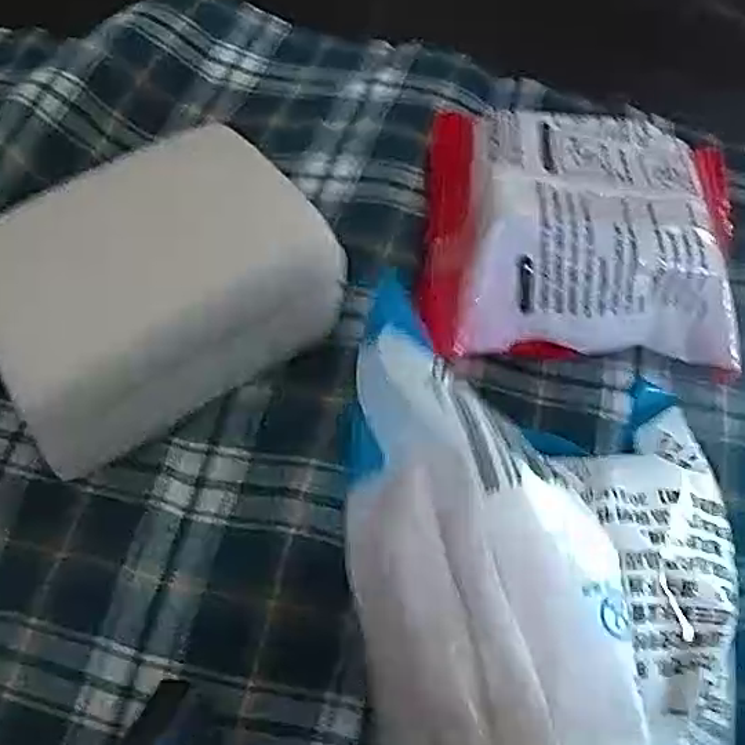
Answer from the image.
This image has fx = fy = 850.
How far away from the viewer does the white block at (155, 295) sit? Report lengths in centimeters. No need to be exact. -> 13 cm
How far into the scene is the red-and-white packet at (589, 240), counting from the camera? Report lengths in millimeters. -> 155 mm
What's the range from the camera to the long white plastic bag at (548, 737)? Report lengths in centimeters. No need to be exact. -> 9 cm
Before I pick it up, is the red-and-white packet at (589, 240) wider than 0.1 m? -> no
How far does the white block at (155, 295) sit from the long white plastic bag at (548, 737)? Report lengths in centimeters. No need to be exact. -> 9 cm
